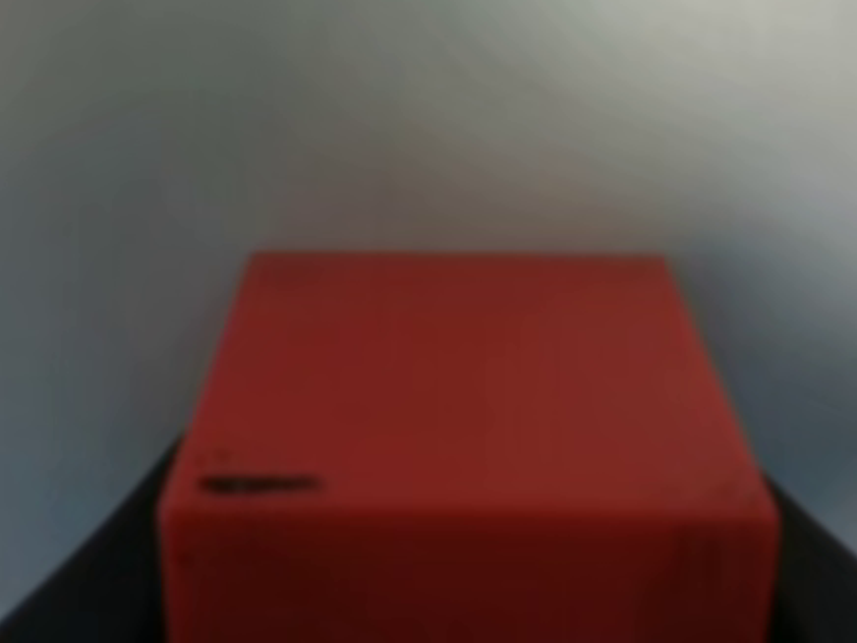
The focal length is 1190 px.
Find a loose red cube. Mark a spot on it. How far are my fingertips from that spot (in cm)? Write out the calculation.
Where the fingertips would meet: pixel (456, 469), depth ~ 12.4 cm
Loose red cube: pixel (462, 455), depth ~ 8.5 cm
Forward = object depth - fingertip depth = 8.5 - 12.4 = -3.9 cm
Right of the fingertips ~ -0.1 cm
Down from the fingertips ~ -1.0 cm
Distance = sqrt(forward**2 + right**2 + down**2) = sqrt((-3.9)**2 + (-0.1)**2 + (-1.0)**2) = 4.0 cm
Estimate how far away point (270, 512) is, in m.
0.08
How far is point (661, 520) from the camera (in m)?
0.08
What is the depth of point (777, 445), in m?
0.13
